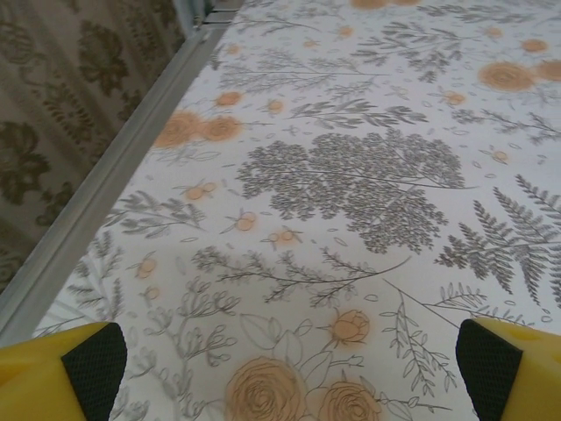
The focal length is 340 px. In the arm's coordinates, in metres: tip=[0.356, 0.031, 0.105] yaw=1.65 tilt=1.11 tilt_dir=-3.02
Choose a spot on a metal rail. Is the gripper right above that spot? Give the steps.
Metal rail: pixel (105, 184)
Spot straight below the gripper: (307, 394)
Offset right in the picture ≈ -0.172 m
Offset up in the picture ≈ 0.174 m
Picture right, in the arm's axes = (cos(yaw), sin(yaw)) = (cos(1.65), sin(1.65)) = (-0.079, 0.997)
Picture up, in the arm's axes = (-sin(yaw), cos(yaw)) = (-0.997, -0.079)
Move = offset right × picture right + offset up × picture up = -0.172 × (-0.079, 0.997) + 0.174 × (-0.997, -0.079) = (-0.160, -0.185) m
Target = tip + move = (0.356, 0.031) + (-0.160, -0.185) = (0.196, -0.154) m
Length of the move = √((-0.160)² + (-0.185)²) = 0.245 m
Lined up (within 0.02 m)? 0.245 ≥ 0.02, so no
